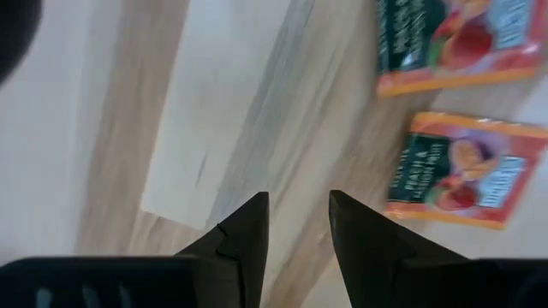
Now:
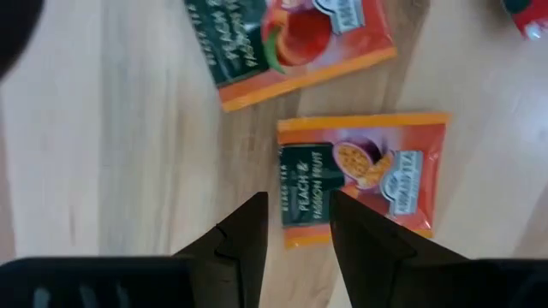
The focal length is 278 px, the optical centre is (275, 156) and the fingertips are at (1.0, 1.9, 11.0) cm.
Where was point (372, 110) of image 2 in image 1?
[494, 118]
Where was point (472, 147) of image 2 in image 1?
out of view
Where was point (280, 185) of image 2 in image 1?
[397, 165]
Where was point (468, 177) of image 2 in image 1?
out of view
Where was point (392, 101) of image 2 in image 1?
[511, 114]
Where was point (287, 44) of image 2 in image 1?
[451, 49]
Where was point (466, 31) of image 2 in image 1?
out of view
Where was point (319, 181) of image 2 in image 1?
[432, 168]
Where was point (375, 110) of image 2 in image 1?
[497, 118]
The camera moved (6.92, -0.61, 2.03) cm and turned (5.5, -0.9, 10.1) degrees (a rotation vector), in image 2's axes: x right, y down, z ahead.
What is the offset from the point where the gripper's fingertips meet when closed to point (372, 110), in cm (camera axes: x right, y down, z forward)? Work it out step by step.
In image 1: (494, 118)
Lens distortion: small
With the camera's turn undone = (494, 118) rotated by (-5.5, 0.9, -10.1) degrees = (490, 107)
Shift in x = 490 − 372 = 118 px
Pixels from centre = 490 − 275 = 215 px
Depth = (focal length × move right − pixels from centre × move ahead) / shift = (278 × 6.92 − 215 × 2.03) / 118 = (1923.76 − 436.45) / 118 = 1487.31 / 118 = 12.6 cm
Right of the camera = (x − centre x) × depth / focal length = (372 − 275) × 12.6 / 278 = 4.4 cm
Down from the camera = (y − centre y) × depth / focal length = (110 − 156) × 12.6 / 278 = -2.1 cm
Offset = (right, down, depth) − fingertips = (4.4, -2.1, 12.6) − (1.0, 1.9, 11.0) = (3.4, -4.0, 1.6) cm
Between the fingers? no
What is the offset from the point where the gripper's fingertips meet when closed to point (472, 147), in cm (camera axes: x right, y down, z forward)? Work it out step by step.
In image 1: out of view, so can't triangulate
Depth by eye ≈ 12.9 cm
Right of the camera = (x − centre x) × depth / focal length = (472 − 275) × 12.9 / 278 = 9.1 cm
Down from the camera = (y − centre y) × depth / focal length = (147 − 156) × 12.9 / 278 = -0.4 cm
Offset = (right, down, depth) − fingertips = (9.1, -0.4, 12.9) − (1.0, 1.9, 11.0) = (8.1, -2.3, 1.9) cm
Between the fingers? no
